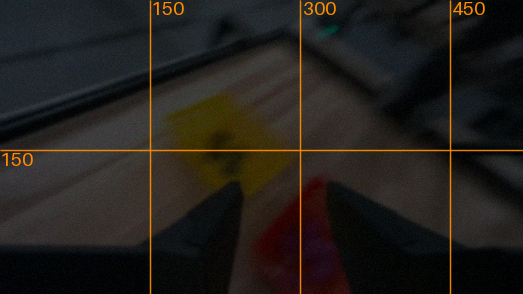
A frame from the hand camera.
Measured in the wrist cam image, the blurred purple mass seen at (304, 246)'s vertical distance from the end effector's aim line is 0.184 m down.
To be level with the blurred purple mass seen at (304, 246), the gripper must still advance 0.187 m.
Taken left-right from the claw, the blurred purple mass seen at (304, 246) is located 0.043 m right.
